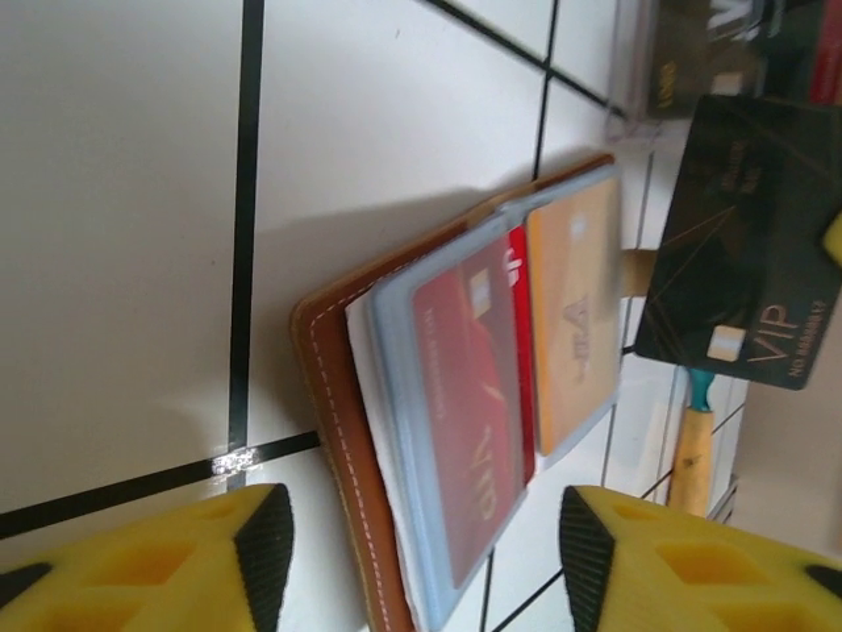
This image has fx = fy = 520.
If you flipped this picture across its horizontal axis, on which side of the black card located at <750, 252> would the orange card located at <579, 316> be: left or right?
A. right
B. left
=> B
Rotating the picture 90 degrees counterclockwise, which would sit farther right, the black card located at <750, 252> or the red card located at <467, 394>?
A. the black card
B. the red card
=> B
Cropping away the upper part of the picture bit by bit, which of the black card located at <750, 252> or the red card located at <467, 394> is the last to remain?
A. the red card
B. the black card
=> A
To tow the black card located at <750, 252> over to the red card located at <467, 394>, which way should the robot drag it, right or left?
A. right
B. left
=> B
